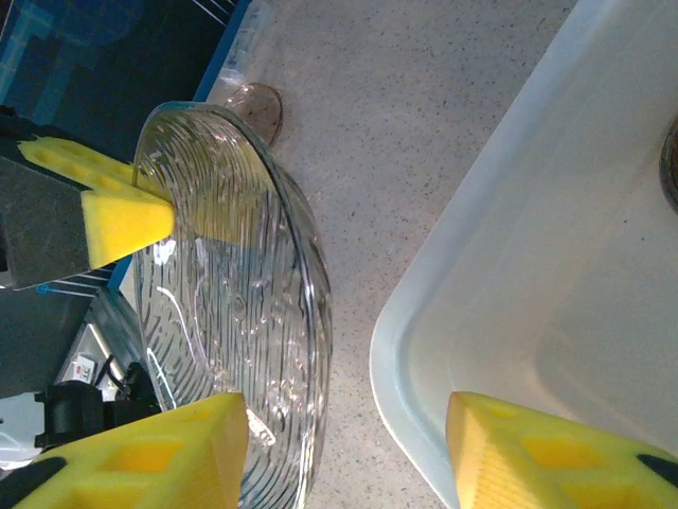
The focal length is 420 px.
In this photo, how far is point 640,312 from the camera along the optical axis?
272mm

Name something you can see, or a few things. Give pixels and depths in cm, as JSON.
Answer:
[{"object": "bin", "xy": [551, 265], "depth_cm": 31.1}]

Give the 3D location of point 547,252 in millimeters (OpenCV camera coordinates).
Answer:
(157, -4, 314)

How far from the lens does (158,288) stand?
0.688 feet

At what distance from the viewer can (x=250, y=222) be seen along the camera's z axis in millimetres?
151

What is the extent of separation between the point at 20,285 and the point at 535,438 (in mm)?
194

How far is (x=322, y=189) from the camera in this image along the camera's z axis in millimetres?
472

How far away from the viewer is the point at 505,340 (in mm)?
318

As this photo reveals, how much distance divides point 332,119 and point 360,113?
0.041m

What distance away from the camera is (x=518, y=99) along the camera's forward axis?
0.561 ft

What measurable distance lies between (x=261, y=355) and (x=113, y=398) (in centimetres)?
62.1

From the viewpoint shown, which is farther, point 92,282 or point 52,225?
point 92,282

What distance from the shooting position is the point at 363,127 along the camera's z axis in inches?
17.94

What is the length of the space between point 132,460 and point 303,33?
0.594 meters

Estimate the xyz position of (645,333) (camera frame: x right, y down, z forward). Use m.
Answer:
(0.199, 0.049, 0.268)

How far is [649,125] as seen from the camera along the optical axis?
0.292 m

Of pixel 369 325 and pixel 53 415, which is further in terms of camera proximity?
pixel 53 415
